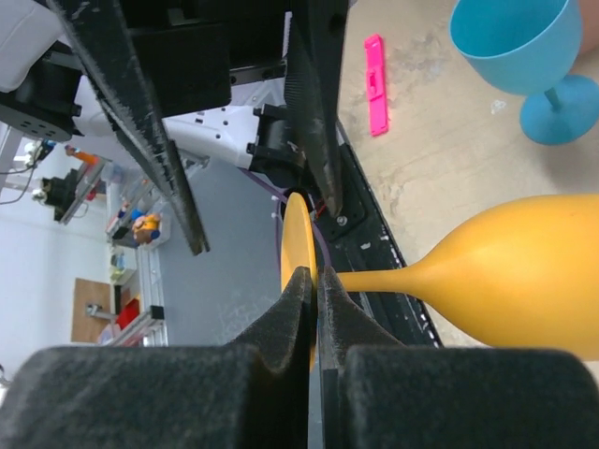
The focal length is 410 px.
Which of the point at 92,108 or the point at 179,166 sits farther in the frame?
the point at 92,108

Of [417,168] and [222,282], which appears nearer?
[417,168]

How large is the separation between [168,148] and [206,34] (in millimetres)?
56

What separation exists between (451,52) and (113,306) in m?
2.846

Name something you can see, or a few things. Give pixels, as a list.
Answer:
- yellow wine glass (570,276)
- blue glass (522,57)

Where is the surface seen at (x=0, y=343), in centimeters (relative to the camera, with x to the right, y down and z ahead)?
(-167.6, 67.0, 232.8)

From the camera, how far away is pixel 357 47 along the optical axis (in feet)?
2.087

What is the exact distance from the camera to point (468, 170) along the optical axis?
451mm

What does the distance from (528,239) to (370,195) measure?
0.385 metres

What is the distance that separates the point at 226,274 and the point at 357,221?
0.283 metres

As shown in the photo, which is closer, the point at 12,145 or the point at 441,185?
the point at 441,185

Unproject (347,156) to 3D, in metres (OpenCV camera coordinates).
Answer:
(0.070, -0.097, 0.585)

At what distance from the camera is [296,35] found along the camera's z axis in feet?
0.565

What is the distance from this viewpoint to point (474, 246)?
16.7 centimetres

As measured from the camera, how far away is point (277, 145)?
19.10 inches

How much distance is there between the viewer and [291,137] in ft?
1.613

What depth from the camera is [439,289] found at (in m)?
0.169

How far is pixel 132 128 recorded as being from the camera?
6.11 inches
